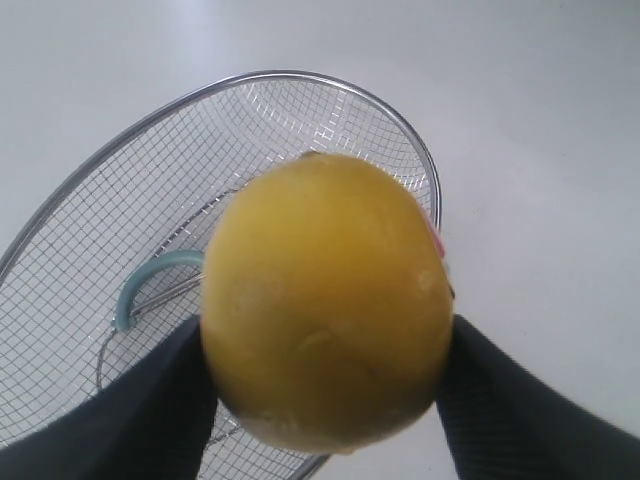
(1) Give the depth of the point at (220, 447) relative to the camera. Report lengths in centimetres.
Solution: about 28.0cm
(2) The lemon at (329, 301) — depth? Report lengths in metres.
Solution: about 0.090m
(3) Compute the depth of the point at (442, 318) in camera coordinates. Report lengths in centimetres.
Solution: about 9.9cm
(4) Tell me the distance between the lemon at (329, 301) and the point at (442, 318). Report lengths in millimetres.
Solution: about 25mm
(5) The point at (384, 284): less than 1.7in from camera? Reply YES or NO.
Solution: NO
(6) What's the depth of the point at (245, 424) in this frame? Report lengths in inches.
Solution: about 3.9in
